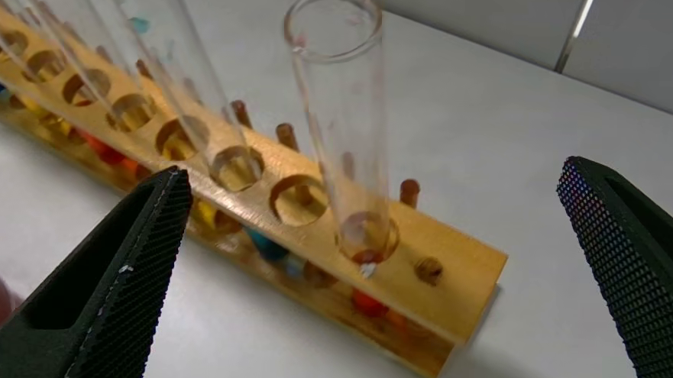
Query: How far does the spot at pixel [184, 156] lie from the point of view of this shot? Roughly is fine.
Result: 210 mm
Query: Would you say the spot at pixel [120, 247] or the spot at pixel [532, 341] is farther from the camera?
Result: the spot at pixel [532, 341]
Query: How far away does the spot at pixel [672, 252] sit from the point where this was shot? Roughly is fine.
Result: 94 mm
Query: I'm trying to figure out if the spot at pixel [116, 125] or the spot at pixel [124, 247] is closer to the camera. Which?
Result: the spot at pixel [124, 247]
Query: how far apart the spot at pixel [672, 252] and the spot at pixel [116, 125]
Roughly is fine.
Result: 203 mm
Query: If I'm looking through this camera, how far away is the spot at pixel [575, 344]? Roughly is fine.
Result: 239 mm
